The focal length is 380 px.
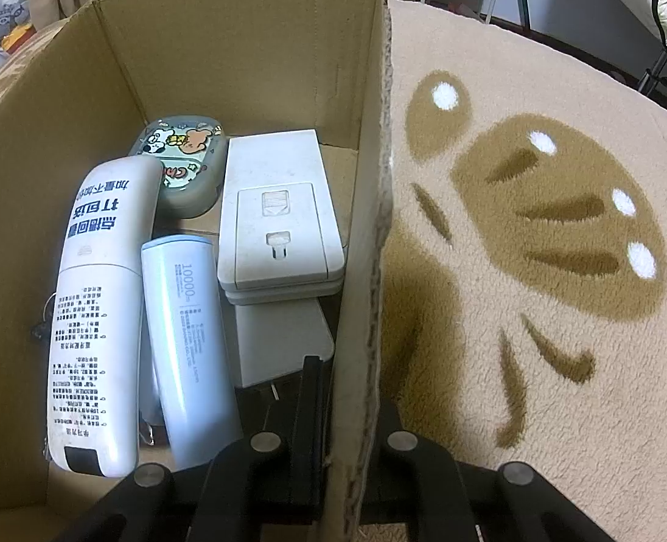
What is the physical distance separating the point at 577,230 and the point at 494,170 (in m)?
0.068

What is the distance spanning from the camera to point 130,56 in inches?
6.22

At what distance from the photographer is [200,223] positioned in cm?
19.2

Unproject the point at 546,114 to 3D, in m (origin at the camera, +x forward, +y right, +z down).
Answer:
(0.256, 0.175, -0.130)

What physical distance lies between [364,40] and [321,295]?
11.6 centimetres

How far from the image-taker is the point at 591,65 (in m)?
0.957

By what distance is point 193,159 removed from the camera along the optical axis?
17.9 cm

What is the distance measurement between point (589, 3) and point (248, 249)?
4.633 ft

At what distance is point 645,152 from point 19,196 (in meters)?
0.453

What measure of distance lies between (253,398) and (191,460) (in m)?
0.044

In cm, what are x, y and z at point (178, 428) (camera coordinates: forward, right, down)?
(11.7, -5.4, 5.5)

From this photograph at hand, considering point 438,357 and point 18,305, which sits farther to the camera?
point 438,357

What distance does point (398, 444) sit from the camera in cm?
7.6

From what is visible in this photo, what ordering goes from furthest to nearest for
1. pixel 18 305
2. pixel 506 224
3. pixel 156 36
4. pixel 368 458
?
pixel 506 224, pixel 156 36, pixel 18 305, pixel 368 458

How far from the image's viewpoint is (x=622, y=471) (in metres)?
0.142

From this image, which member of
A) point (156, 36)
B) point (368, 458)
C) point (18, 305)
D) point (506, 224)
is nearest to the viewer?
point (368, 458)

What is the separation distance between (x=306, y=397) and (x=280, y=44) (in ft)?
0.508

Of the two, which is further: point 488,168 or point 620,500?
point 488,168

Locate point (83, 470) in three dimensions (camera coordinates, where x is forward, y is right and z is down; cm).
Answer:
(9.9, -9.0, 7.1)

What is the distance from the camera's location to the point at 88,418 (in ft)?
0.346

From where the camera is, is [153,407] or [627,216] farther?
[627,216]

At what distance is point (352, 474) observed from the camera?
0.067m

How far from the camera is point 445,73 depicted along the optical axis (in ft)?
0.882
